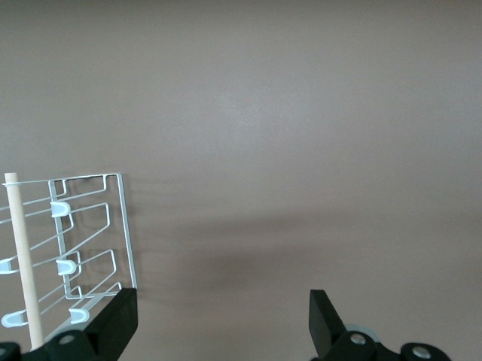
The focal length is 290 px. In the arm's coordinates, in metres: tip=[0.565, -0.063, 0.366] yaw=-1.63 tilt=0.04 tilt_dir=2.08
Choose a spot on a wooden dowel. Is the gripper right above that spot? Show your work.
Wooden dowel: pixel (16, 203)
Going straight down, the gripper lands at: (245, 195)
Offset right in the picture ≈ -0.254 m
Offset up in the picture ≈ 0.027 m (measured in the arm's xy plane; from this camera angle, the point appears below the landing spot)
Picture right, in the arm's axes = (cos(yaw), sin(yaw)) = (cos(-1.63), sin(-1.63)) = (-0.059, -0.998)
Picture up, in the arm's axes = (-sin(yaw), cos(yaw)) = (0.998, -0.059)
Move = offset right × picture right + offset up × picture up = -0.254 × (-0.059, -0.998) + 0.027 × (0.998, -0.059) = (0.042, 0.252) m
New position = tip + move = (0.565, -0.063) + (0.042, 0.252) = (0.607, 0.189) m
Length of the move = √(0.042² + 0.252²) = 0.255 m
Lined up (within 0.02 m)? 0.255 ≥ 0.02, so no
